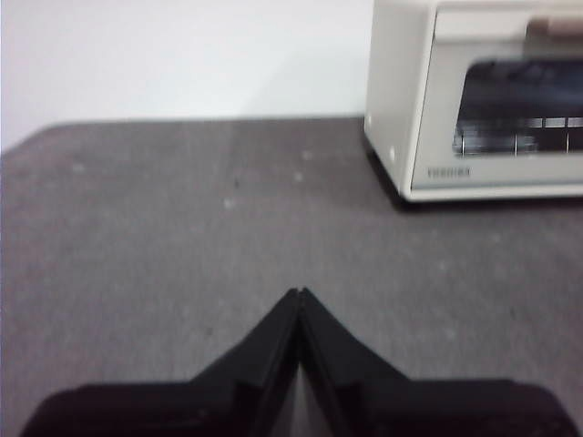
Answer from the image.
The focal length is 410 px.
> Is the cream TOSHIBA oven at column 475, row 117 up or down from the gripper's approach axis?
Shift up.
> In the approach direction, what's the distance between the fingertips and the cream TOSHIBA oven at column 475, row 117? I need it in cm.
26.6 centimeters along the approach axis.
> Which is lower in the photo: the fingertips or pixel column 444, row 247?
The fingertips are lower in the photo.
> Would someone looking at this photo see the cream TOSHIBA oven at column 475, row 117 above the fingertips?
Yes.
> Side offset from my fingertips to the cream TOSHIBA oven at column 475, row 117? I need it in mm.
Looks like 153 millimeters to the right.
